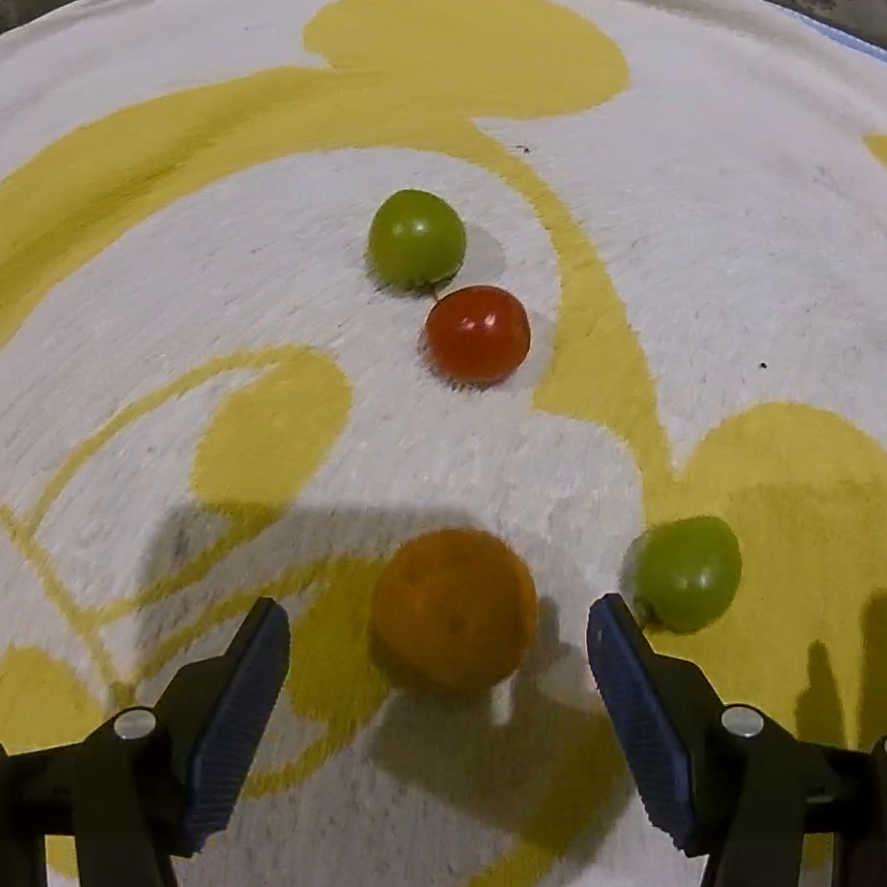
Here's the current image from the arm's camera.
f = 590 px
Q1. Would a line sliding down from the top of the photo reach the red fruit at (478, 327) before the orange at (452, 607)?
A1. Yes.

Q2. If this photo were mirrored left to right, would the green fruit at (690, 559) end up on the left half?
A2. Yes.

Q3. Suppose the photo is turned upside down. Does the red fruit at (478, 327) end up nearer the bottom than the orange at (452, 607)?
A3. Yes.

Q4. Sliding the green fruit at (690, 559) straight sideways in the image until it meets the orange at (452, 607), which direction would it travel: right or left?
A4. Left.

